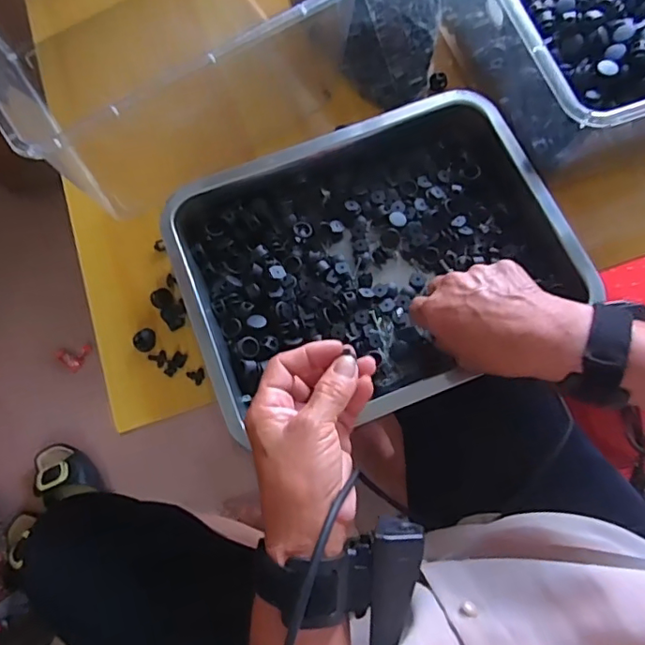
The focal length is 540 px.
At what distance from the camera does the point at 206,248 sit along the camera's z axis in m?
0.473

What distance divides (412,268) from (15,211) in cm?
95.7

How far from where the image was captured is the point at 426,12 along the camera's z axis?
498 mm

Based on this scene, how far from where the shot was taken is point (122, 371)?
464 mm

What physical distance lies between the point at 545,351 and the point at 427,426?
0.740 ft

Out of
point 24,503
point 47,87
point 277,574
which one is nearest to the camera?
point 277,574

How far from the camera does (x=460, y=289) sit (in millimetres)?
375

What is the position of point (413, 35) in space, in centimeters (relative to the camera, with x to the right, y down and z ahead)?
(8.4, -26.4, 49.8)

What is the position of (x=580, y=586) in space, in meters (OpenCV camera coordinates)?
(0.140, 0.143, 0.294)

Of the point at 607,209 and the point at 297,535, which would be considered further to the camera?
the point at 607,209

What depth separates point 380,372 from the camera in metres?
0.455

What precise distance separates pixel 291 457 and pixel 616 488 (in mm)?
372

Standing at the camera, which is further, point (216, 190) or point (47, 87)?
point (47, 87)

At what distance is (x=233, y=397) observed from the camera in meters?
0.414

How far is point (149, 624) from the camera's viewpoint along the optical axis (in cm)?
48.5

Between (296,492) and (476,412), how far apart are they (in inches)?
10.52

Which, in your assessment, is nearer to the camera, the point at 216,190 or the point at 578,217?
the point at 216,190

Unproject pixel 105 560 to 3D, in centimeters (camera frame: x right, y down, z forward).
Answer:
(-19.4, 21.3, 48.5)

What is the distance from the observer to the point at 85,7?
1.946ft

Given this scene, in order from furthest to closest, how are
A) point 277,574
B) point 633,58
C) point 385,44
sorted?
point 385,44, point 633,58, point 277,574

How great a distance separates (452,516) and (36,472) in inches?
29.54

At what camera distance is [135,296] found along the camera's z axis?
0.488 meters

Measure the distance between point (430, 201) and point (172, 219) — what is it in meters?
0.232
